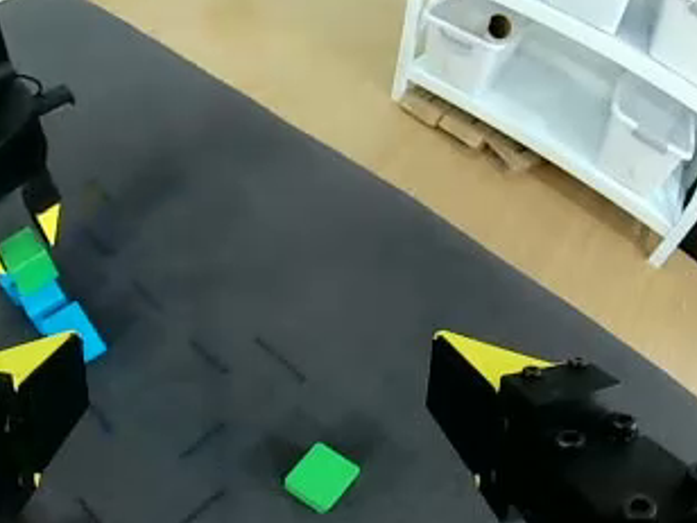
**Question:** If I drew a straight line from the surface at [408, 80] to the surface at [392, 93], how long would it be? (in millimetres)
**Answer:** roughly 80 millimetres

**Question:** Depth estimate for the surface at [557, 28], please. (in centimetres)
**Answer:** roughly 110.5 centimetres

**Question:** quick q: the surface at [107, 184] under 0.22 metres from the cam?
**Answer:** no

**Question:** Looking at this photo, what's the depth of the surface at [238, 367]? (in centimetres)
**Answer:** roughly 30.7 centimetres

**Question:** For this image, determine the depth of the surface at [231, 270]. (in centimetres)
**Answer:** roughly 34.9 centimetres

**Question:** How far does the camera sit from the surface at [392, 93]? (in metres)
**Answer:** roughly 1.657 metres

